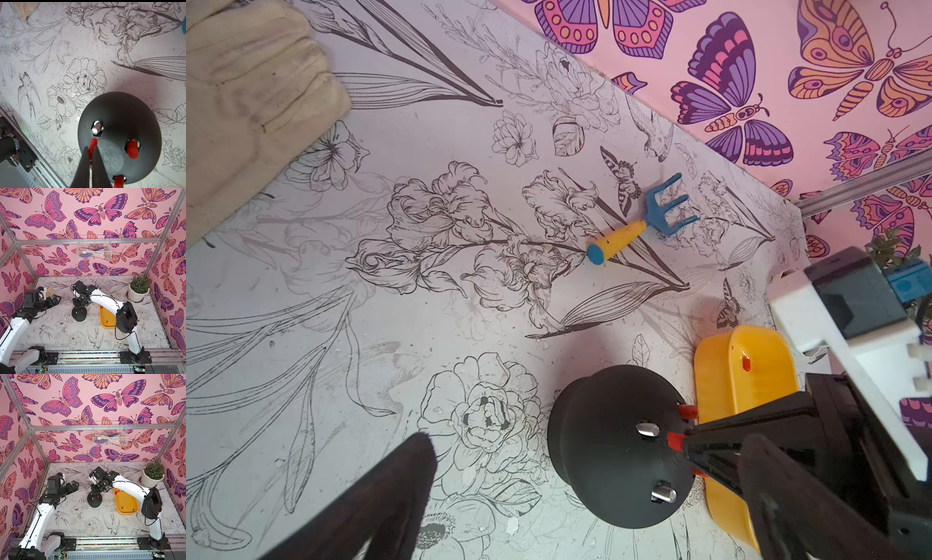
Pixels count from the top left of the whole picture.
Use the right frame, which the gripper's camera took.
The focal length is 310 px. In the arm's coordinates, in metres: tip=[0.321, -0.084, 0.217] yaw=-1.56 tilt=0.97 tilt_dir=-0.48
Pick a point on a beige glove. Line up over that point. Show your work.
Beige glove: pixel (229, 96)
Going straight down, the gripper lands at: (446, 417)
Gap right in the image ≈ -0.176 m
Gap up in the image ≈ 0.200 m
Image right, in the arm's axes = (cos(yaw), sin(yaw)) = (cos(-1.56), sin(-1.56)) = (0.011, -1.000)
Image up, in the arm's axes = (-sin(yaw), cos(yaw)) = (1.000, 0.011)
Move = gap right × image right + gap up × image up = -0.176 × (0.011, -1.000) + 0.200 × (1.000, 0.011) = (0.198, 0.178) m
New position = tip + move = (0.321, -0.084) + (0.198, 0.178) = (0.519, 0.094) m
Length of the move = √(0.198² + 0.178²) = 0.266 m
Already lined up (within 0.02 m)? 0.266 ≥ 0.02, so no
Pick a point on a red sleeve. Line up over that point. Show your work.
Red sleeve: pixel (676, 441)
Going straight down, the gripper lands at: (446, 417)
Gap right in the image ≈ 0.125 m
Gap up in the image ≈ -0.013 m
Image right, in the arm's axes = (cos(yaw), sin(yaw)) = (cos(-1.56), sin(-1.56)) = (0.011, -1.000)
Image up, in the arm's axes = (-sin(yaw), cos(yaw)) = (1.000, 0.011)
Move = gap right × image right + gap up × image up = 0.125 × (0.011, -1.000) + (-0.013) × (1.000, 0.011) = (-0.012, -0.125) m
New position = tip + move = (0.321, -0.084) + (-0.012, -0.125) = (0.309, -0.209) m
Length of the move = √((-0.012)² + (-0.125)²) = 0.126 m
Already lined up (within 0.02 m)? 0.126 ≥ 0.02, so no
